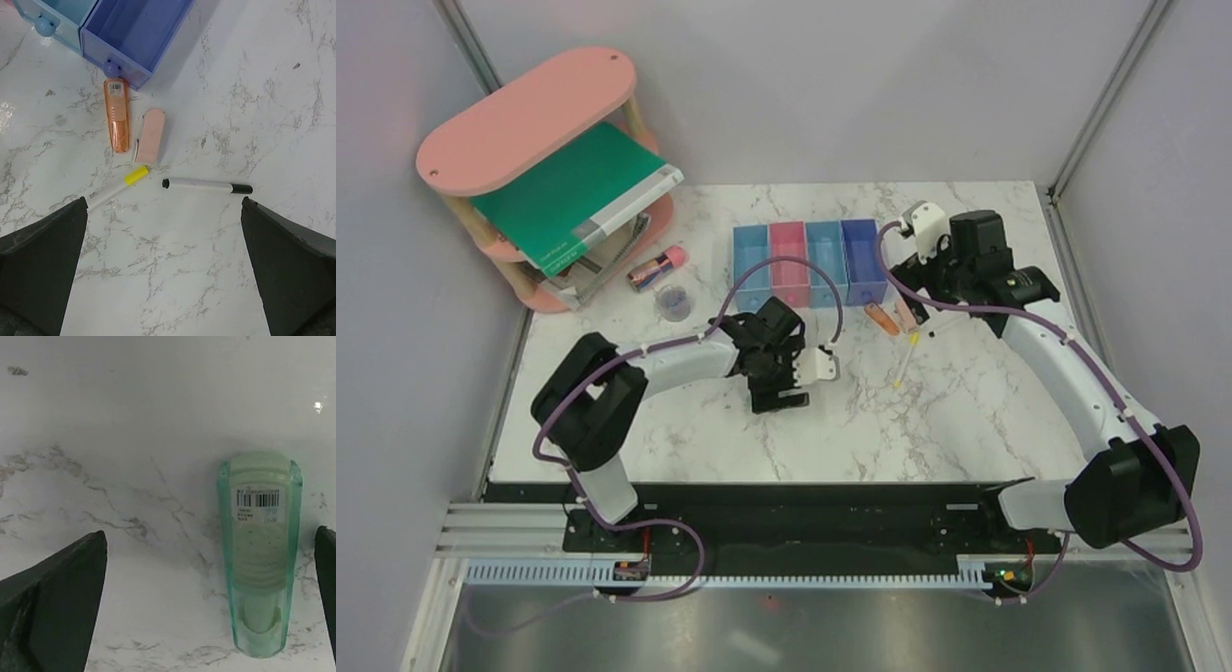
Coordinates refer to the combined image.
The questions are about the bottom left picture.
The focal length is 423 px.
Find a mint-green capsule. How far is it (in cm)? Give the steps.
Location: (260, 554)
Opposite edges: (223, 555), (295, 555)
Span in the image = 295 − 223 = 72 px
Physical span ≈ 2.5 cm
Depth = focal length × physical span / span in the image = 423 × 2.5 / 72 = 14.7 cm
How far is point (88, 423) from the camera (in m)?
0.140
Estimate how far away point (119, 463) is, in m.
0.146
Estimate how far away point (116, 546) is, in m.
0.162
